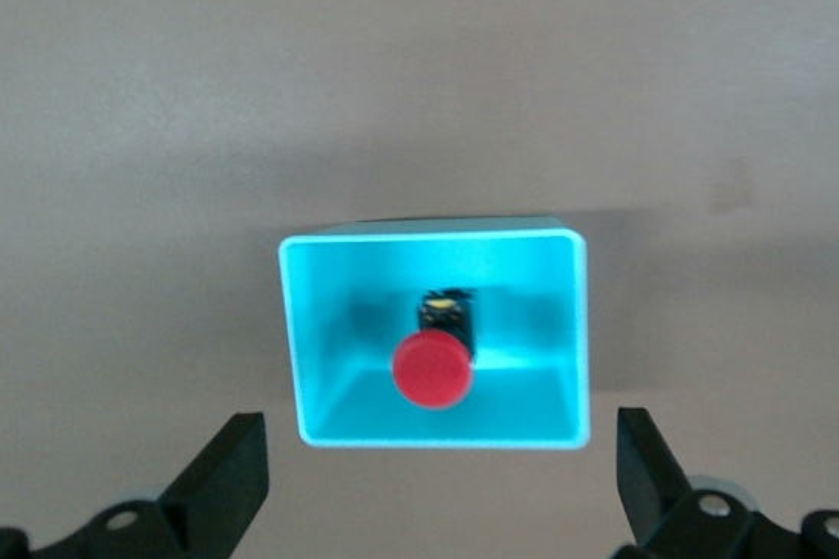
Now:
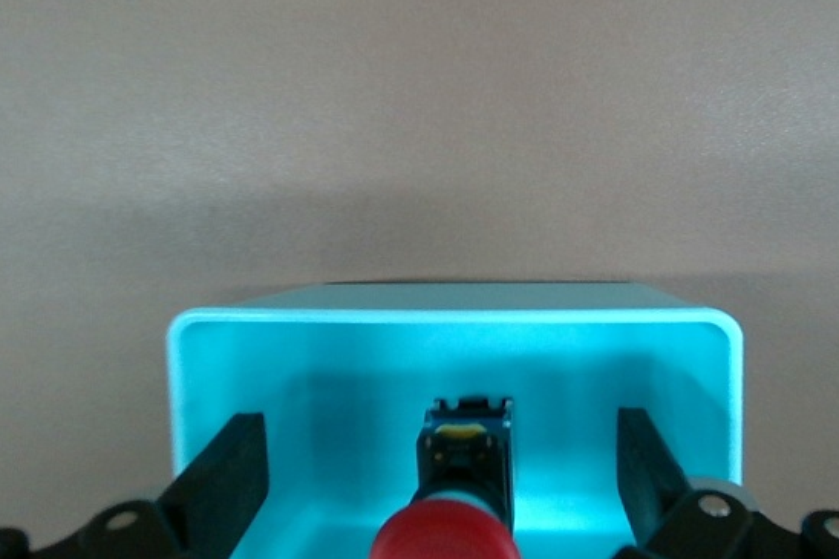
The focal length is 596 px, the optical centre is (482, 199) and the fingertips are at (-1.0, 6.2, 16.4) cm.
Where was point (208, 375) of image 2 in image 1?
[299, 277]
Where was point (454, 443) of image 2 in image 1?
[438, 309]
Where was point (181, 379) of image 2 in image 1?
[287, 275]
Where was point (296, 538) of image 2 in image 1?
[347, 376]
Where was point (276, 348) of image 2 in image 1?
[331, 264]
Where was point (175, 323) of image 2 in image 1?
[282, 246]
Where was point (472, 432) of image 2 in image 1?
[448, 304]
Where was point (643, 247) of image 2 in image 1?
[553, 194]
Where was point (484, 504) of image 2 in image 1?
[452, 336]
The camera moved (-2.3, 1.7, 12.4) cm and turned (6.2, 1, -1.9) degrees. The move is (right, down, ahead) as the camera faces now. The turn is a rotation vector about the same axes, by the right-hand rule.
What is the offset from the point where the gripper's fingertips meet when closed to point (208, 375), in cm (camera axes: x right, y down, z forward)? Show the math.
Same point in image 1: (299, 277)
Lens distortion: small
Without the rotation = (299, 277) rotated by (-6.2, -1, 1.9) degrees = (280, 338)
Disparity in x = 280 - 208 = 72 px
Pixels from centre = 280 - 482 = -202 px
Depth = (focal length * move right - pixels from centre * move ahead) / disparity = (596 * (-2.3) - (-202) * 12.4) / 72 = (-1370.8 - (-2504.8)) / 72 = 1134 / 72 = 15.8 cm
Right of the camera = (x - centre x) * depth / focal length = (208 - 482) * 15.8 / 596 = -7.3 cm
Down from the camera = (y - centre y) * depth / focal length = (375 - 199) * 15.8 / 596 = 4.7 cm
Offset = (right, down, depth) - fingertips = (-7.3, 4.7, 15.8) - (-1.0, 6.2, 16.4) = (-6.3, -1.5, -0.6) cm
Between the fingers? no
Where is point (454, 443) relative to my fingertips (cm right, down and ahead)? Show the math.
Same point in image 1: (438, 309)
Lens distortion: small
Without the rotation = (438, 309) rotated by (-6.2, -1, 1.9) degrees = (421, 376)
Disparity in y = 376 - 443 = -67 px
Pixels from centre = 376 - 199 = 177 px
Depth = (focal length * move down - pixels from centre * move ahead) / disparity = (596 * 1.7 - 177 * 12.4) / (-67) = (1013.2 - 2194.8) / (-67) = -1181.6 / (-67) = 17.6 cm
Right of the camera = (x - centre x) * depth / focal length = (454 - 482) * 17.6 / 596 = -0.8 cm
Down from the camera = (y - centre y) * depth / focal length = (443 - 199) * 17.6 / 596 = 7.2 cm
Offset = (right, down, depth) - fingertips = (-0.8, 7.2, 17.6) - (-1.0, 6.2, 16.4) = (0.2, 1.0, 1.2) cm
Between the fingers? maybe
